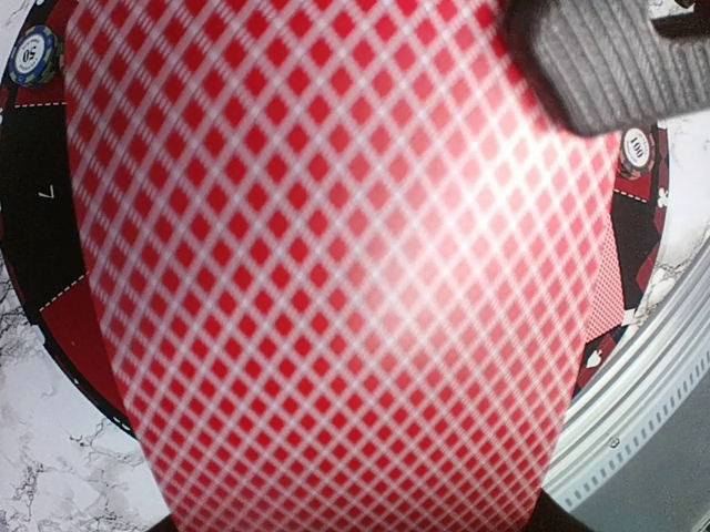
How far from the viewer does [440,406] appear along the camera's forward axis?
4.4 centimetres

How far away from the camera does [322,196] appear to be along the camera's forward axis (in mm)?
35

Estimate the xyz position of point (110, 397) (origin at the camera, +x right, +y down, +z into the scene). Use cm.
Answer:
(-16.7, 8.2, 20.2)

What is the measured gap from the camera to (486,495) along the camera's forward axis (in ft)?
0.17

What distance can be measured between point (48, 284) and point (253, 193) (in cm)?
24.3

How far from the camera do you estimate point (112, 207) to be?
3.4cm

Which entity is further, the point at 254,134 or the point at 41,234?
the point at 41,234

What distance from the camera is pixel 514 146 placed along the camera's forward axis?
0.115 feet

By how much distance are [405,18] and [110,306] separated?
4.5 centimetres

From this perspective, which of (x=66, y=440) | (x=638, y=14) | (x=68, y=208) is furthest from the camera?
(x=66, y=440)

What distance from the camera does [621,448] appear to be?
0.26 meters

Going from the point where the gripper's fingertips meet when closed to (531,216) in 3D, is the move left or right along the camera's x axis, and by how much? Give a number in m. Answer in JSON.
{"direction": "right", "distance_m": 0.017}

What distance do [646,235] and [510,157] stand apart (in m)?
0.27

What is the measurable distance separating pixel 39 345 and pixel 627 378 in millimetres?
447

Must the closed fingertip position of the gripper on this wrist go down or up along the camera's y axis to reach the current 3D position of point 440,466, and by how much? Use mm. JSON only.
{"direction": "up", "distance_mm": 26}

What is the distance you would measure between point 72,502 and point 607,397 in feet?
1.52

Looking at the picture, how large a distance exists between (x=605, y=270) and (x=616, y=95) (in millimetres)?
235

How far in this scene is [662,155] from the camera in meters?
0.21

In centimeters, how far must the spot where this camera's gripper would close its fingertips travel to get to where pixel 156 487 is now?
22.6

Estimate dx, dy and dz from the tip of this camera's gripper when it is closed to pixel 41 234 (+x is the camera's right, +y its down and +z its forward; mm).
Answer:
(-204, -78, 84)

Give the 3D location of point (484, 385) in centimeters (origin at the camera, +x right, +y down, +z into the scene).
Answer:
(1.5, 1.4, 4.4)

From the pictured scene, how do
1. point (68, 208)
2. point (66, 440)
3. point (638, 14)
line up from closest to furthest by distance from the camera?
point (638, 14)
point (68, 208)
point (66, 440)

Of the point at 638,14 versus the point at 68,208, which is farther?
the point at 68,208

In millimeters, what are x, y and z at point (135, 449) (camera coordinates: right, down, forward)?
(-159, 124, 211)

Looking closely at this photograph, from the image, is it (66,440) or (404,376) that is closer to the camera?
(404,376)

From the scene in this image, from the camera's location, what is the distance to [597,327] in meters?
0.23

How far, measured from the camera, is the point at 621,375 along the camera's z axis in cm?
24.5
